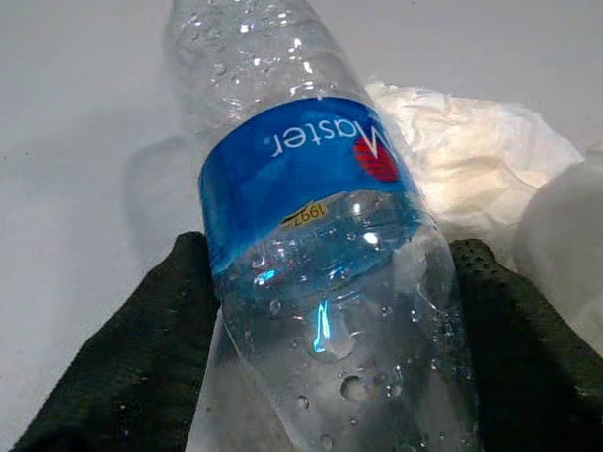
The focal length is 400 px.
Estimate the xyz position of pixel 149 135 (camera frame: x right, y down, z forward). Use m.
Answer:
(-0.057, -0.034, 0.148)

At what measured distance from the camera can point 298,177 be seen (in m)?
0.080

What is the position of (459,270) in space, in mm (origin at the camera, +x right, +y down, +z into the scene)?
(33, 9, 83)

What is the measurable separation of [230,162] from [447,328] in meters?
0.056

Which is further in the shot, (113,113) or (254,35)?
(113,113)

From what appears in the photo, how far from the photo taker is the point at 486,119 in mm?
121

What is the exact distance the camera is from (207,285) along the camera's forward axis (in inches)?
3.28

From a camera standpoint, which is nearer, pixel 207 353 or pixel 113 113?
pixel 207 353

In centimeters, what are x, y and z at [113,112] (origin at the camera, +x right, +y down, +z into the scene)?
(-7.5, -4.5, 15.7)

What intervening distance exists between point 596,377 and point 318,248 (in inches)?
1.87

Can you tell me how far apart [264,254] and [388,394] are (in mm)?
34

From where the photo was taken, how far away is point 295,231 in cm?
7.8

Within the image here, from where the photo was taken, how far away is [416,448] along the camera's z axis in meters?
0.071

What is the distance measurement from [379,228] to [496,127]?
0.066 meters

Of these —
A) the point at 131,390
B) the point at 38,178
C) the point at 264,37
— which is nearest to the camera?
the point at 131,390

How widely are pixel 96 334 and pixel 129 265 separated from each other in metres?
0.056

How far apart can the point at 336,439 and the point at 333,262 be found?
32mm

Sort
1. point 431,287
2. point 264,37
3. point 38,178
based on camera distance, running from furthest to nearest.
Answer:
point 38,178, point 264,37, point 431,287

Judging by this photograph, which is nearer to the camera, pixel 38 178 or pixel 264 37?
pixel 264 37

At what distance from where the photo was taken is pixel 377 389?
2.84 inches

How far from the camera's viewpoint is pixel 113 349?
0.203ft

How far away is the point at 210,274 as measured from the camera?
3.36 inches

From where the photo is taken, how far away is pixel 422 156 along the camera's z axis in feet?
0.367
